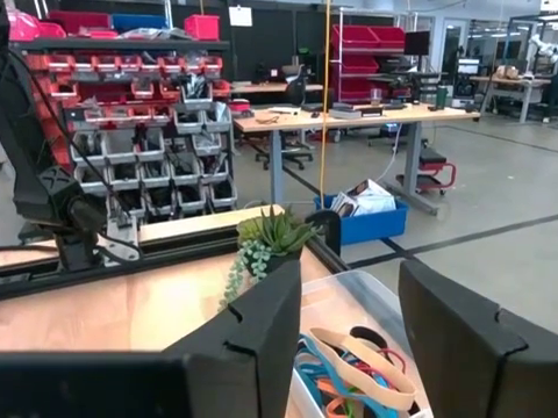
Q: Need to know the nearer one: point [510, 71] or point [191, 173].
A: point [191, 173]
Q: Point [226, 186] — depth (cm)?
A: 235 cm
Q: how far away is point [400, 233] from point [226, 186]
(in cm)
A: 119 cm
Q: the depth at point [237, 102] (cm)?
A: 246 cm
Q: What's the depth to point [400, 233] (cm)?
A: 250 cm
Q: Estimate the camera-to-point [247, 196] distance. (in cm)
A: 306 cm
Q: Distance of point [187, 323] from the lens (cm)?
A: 50 cm
